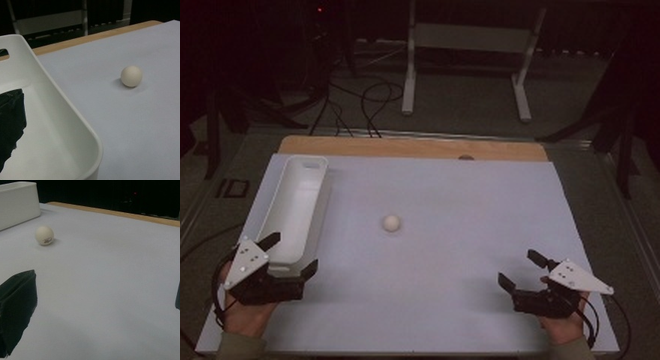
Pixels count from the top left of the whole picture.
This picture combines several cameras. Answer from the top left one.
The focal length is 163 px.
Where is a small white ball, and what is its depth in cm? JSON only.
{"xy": [131, 75], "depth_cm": 29.4}
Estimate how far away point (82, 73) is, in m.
0.35
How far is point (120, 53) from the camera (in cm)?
43.1
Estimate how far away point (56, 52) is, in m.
0.44
